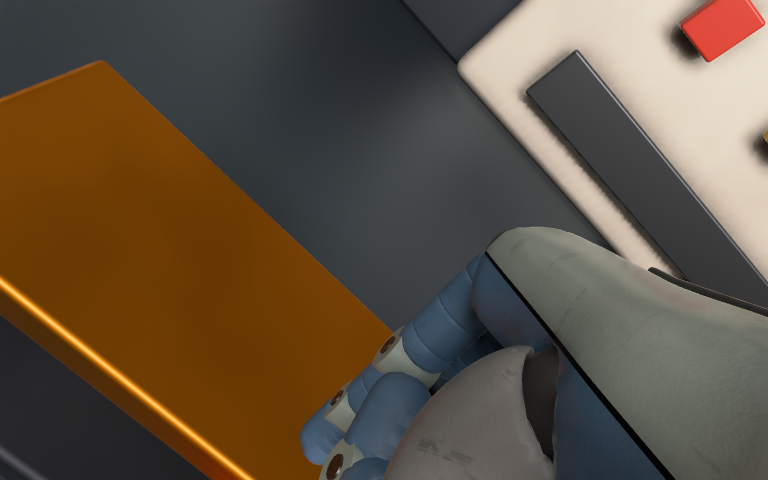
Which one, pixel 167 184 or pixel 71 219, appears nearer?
pixel 71 219

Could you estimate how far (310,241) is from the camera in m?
0.480

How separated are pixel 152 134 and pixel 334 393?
6.19 inches

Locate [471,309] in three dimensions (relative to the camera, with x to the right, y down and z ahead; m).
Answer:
(0.020, 0.016, 0.121)

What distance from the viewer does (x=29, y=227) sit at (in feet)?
0.673

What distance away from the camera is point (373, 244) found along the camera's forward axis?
53.9cm

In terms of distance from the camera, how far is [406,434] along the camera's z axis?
8.5 centimetres

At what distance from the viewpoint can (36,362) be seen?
267 mm

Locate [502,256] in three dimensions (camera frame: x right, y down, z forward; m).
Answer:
(0.024, 0.003, 0.107)

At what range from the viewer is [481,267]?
0.111 metres

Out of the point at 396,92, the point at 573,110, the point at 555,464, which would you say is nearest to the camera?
the point at 555,464

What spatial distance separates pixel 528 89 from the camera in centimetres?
86.9

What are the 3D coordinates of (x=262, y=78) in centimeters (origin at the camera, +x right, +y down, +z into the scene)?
(-12.6, -16.7, 55.3)

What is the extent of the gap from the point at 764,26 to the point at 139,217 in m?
0.872

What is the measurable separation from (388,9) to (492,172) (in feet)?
1.050

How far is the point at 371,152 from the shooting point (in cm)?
62.3

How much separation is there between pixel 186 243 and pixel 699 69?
834mm

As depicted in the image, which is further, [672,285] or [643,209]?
[643,209]

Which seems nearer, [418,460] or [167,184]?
[418,460]

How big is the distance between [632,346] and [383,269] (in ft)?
1.532

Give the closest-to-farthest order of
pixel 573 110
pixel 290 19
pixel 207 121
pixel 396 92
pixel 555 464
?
pixel 555 464
pixel 207 121
pixel 290 19
pixel 396 92
pixel 573 110

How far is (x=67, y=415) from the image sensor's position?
26.5 centimetres

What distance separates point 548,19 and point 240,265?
743mm
